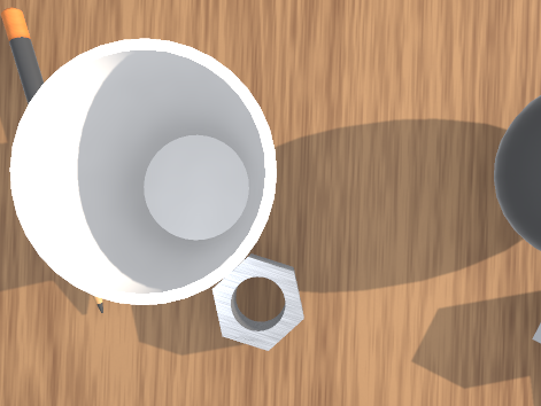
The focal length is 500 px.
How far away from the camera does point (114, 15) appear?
21.3 cm

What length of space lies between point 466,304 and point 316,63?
0.12 m

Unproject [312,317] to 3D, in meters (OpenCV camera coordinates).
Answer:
(0.018, 0.048, 0.206)

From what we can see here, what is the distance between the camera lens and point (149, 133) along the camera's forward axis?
0.622ft

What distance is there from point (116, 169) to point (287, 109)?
0.07 metres

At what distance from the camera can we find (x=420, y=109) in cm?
20.7

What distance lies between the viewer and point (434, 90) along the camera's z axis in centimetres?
20.7

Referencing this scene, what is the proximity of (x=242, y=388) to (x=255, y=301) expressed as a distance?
3.7 centimetres

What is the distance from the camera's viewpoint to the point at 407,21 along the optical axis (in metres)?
0.21

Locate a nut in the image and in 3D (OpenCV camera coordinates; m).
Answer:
[249, 327], at (-0.008, 0.049, 0.194)

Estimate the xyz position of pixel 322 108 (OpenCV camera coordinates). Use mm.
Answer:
(22, -40, 208)

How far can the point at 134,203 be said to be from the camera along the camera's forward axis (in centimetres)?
19.6

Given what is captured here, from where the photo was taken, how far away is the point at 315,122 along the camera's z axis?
0.21m

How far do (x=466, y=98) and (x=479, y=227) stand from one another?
5.4 cm

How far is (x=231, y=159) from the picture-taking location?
205 mm

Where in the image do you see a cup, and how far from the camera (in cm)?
[143,171], 20.4 cm
